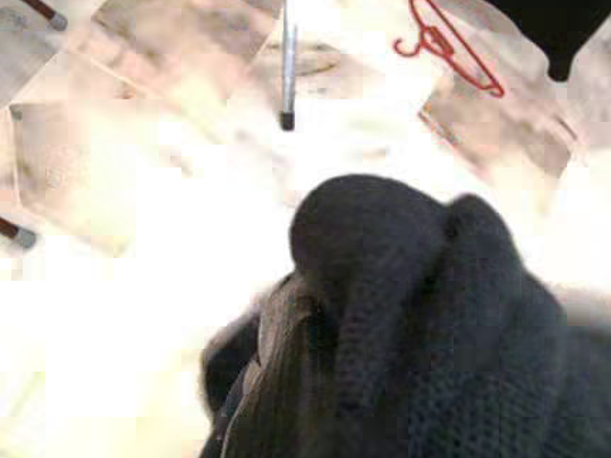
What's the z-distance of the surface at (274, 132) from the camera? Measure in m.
0.986 m

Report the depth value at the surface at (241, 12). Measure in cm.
114.4 cm

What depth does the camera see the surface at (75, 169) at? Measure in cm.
87.0 cm

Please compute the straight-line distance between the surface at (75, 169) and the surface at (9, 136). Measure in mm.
114 mm

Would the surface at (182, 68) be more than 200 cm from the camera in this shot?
no

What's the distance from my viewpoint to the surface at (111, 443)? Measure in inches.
26.9 in

